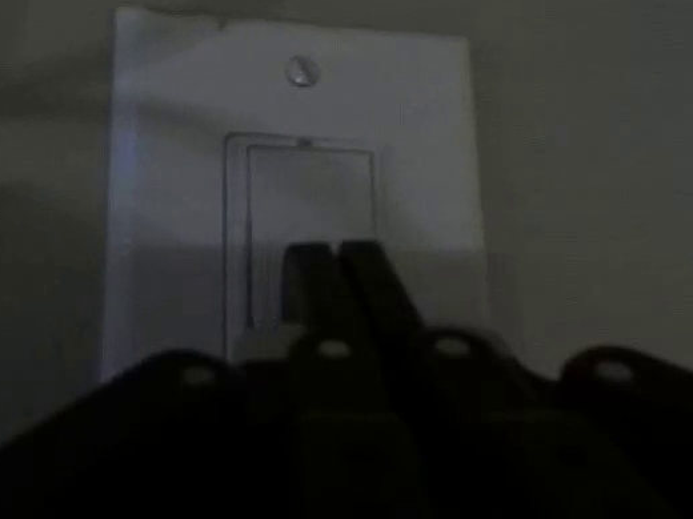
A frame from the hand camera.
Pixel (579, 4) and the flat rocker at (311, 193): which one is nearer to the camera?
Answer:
The flat rocker at (311, 193)
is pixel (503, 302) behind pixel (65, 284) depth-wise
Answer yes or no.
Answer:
Yes
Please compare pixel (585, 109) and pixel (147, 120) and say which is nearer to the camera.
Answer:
Pixel (147, 120)
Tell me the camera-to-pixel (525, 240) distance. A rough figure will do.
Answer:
About 9 inches
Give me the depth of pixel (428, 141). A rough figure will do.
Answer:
About 9 inches
